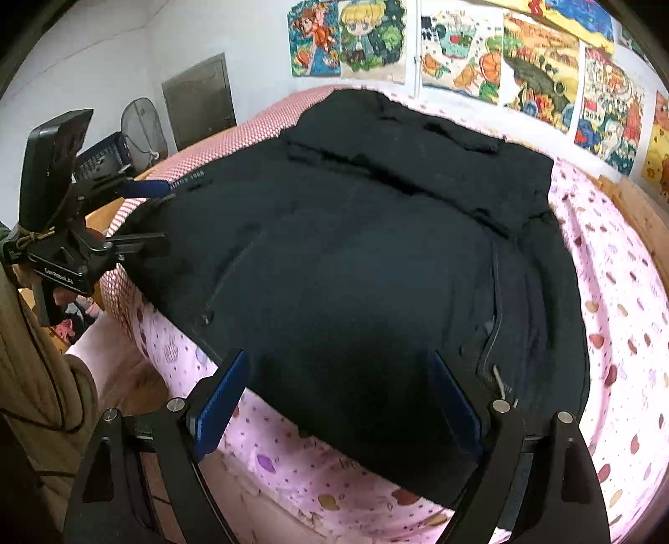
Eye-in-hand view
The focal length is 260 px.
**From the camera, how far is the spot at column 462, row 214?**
Close to 24.9 cm.

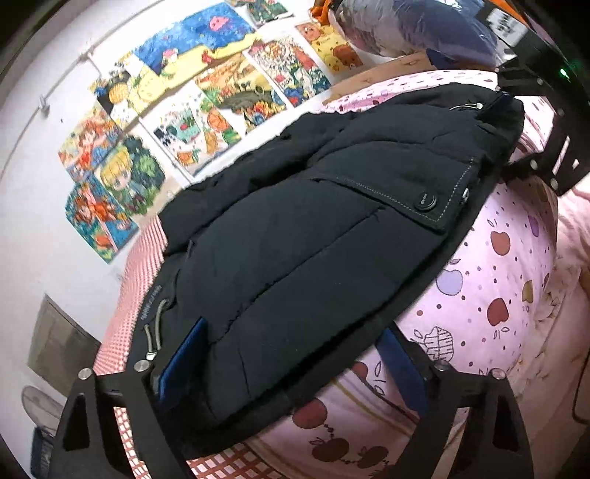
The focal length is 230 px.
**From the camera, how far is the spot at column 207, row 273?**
Close to 13.4 cm.

